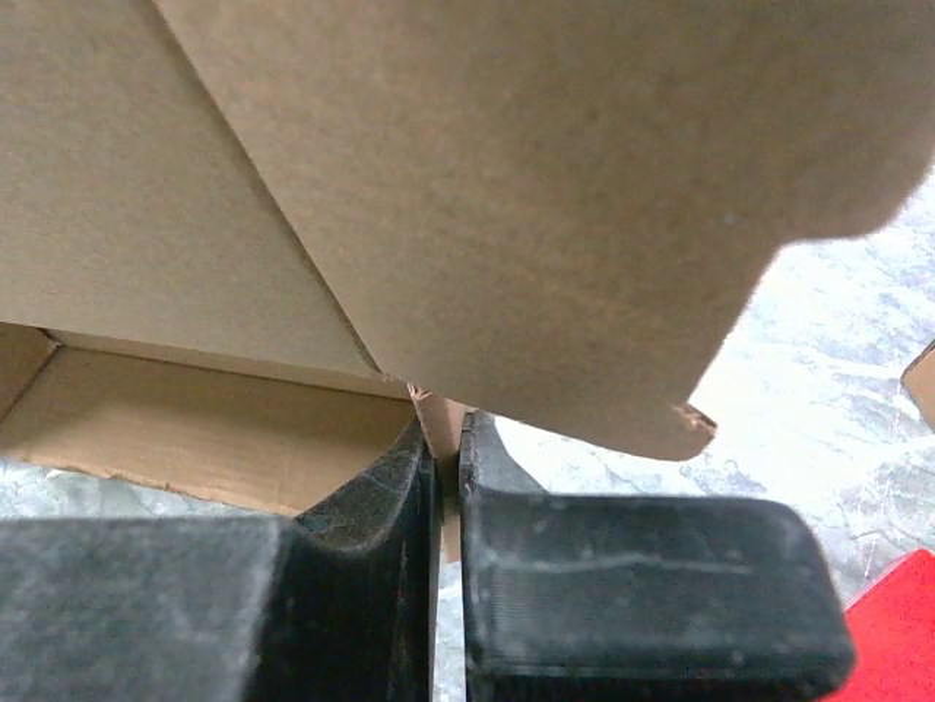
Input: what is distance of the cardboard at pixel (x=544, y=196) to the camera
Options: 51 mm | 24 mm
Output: 51 mm
